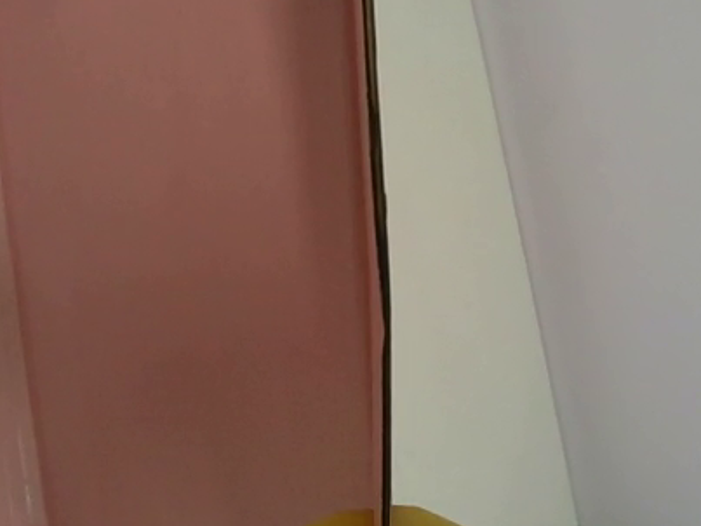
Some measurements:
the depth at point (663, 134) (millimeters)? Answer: 473 mm
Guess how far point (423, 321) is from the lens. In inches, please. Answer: 15.8 in
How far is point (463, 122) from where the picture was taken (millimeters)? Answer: 455 mm
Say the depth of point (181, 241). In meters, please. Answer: 0.108 m
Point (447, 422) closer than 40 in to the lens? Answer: Yes
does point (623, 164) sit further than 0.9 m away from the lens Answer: No
